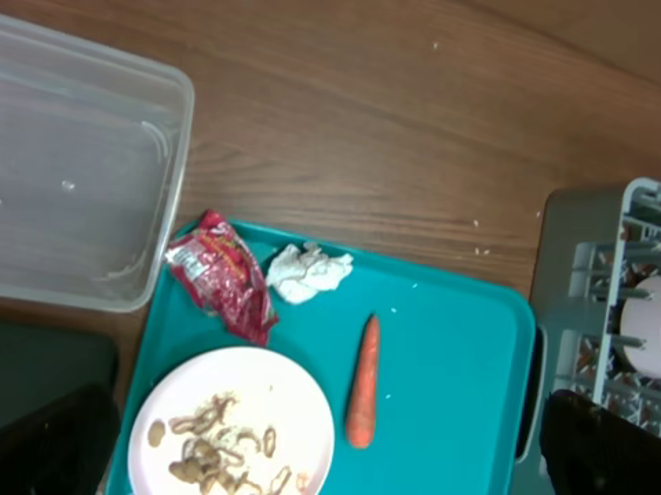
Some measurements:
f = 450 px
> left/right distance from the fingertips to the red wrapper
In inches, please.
Left by 4.2 inches
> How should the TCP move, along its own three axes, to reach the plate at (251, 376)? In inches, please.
Left by 3.0 inches, down by 8.9 inches and forward by 10.2 inches
